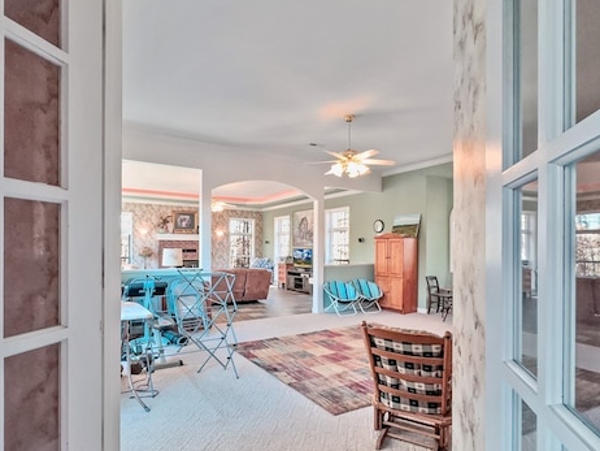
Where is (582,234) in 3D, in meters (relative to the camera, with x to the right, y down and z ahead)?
(0.44, 0.02, 0.58)

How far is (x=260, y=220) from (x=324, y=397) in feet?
32.0

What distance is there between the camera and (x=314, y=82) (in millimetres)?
3673

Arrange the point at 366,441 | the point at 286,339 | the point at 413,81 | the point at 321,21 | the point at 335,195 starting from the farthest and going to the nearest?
the point at 335,195, the point at 286,339, the point at 413,81, the point at 321,21, the point at 366,441

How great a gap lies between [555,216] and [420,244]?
6.87 m

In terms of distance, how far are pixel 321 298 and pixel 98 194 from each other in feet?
19.7

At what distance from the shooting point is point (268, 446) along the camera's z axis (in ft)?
7.15

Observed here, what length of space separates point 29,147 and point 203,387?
285cm

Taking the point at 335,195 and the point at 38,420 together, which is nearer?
the point at 38,420

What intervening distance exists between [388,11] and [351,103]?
1.57 metres

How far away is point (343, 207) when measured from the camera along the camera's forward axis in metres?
9.80

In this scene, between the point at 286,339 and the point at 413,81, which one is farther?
the point at 286,339

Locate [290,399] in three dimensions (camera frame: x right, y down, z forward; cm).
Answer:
(-9, 152, 290)

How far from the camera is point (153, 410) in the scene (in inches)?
103

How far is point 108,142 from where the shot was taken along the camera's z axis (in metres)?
1.01

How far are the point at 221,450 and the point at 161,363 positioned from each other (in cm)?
193

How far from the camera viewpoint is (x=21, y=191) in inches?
29.8

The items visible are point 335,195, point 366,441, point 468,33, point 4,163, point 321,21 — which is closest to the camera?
point 4,163

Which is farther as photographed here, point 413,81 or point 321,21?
point 413,81

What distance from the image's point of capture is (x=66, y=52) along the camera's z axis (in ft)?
2.96

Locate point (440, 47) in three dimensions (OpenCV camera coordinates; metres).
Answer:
(1.13, -1.43, 3.07)

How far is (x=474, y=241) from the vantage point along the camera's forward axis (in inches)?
48.2

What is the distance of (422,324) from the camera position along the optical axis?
19.7ft
